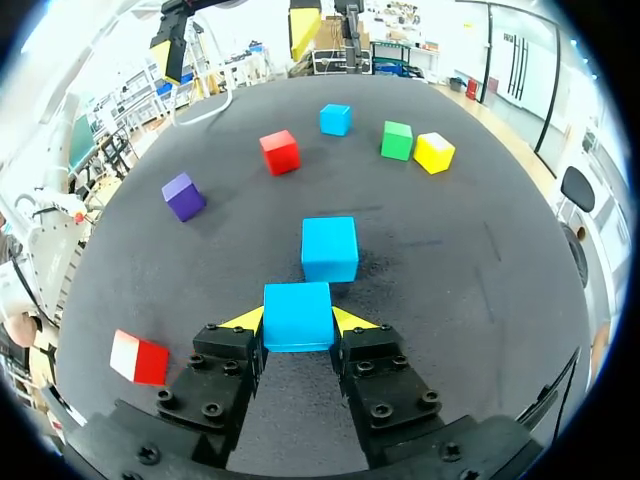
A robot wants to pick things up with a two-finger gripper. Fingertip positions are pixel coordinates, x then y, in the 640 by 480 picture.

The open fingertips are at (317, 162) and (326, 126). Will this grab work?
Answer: No

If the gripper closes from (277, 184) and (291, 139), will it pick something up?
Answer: Yes

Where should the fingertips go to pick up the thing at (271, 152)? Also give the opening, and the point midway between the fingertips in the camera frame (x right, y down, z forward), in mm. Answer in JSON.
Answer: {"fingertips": [[256, 166], [304, 150]], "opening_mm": 52, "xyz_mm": [-25, -75, 204]}

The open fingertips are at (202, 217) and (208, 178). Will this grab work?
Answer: No

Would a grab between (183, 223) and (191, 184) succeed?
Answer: Yes

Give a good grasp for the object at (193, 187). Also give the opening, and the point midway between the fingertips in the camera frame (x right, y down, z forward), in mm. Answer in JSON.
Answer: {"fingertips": [[166, 217], [207, 187]], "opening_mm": 52, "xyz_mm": [-118, -30, 184]}

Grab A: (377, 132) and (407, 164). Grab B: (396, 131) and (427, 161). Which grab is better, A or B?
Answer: A

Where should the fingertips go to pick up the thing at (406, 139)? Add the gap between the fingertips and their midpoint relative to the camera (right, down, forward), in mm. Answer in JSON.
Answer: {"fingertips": [[371, 156], [416, 139]], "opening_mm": 76, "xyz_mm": [98, -93, 200]}

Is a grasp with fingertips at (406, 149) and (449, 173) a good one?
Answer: No

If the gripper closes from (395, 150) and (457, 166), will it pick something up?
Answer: No

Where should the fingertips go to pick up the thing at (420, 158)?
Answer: [[415, 140], [441, 180]]

